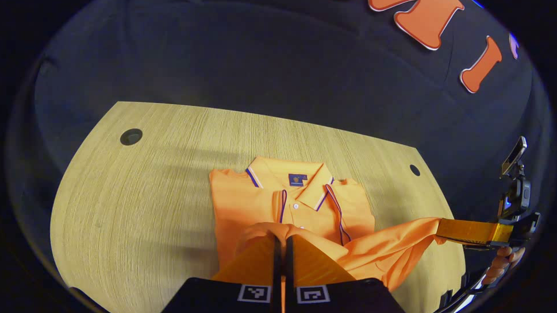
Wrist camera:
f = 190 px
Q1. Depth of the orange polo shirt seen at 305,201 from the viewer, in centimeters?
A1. That's 32.5 cm.

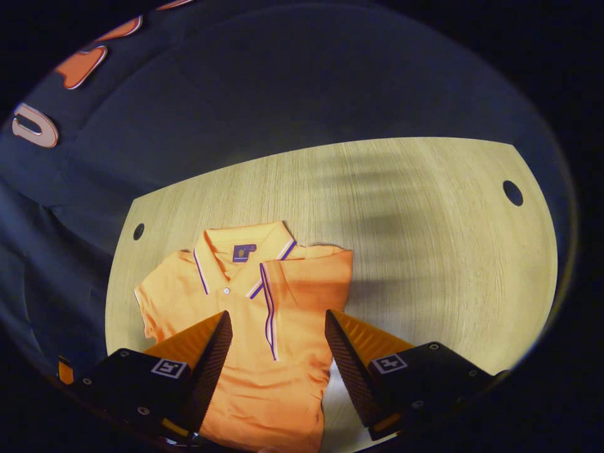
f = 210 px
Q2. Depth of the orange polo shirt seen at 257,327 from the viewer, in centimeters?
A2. That's 22.8 cm.

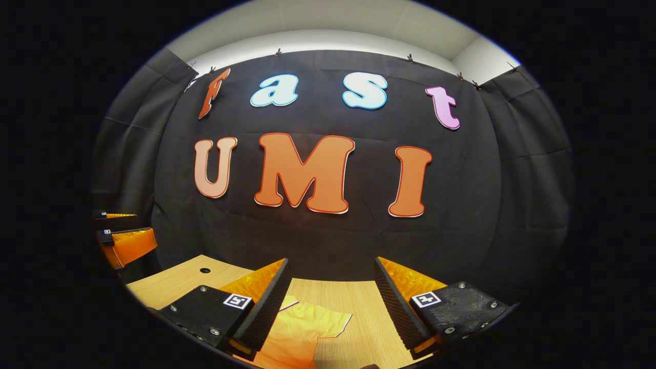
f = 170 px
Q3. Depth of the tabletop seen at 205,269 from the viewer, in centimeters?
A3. That's 49.9 cm.

